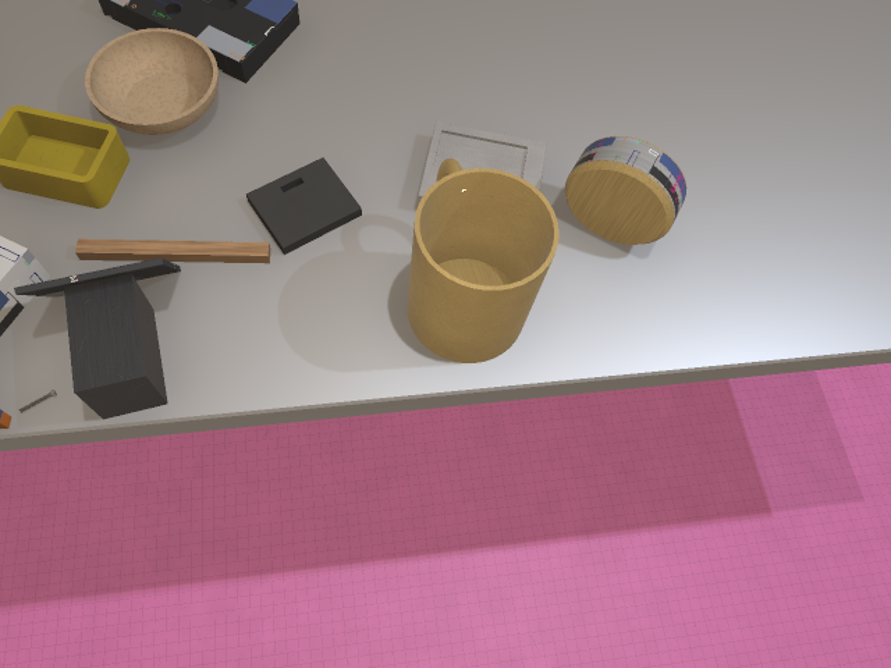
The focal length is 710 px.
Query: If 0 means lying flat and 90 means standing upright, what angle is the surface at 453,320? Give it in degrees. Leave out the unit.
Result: 90
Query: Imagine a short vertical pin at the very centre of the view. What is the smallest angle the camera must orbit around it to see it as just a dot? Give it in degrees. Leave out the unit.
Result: 26
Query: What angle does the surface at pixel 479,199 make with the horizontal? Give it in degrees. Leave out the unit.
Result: 90
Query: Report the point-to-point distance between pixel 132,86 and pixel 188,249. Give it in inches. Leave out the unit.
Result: 6.9
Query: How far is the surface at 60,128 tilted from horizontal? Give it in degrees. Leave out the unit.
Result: 90
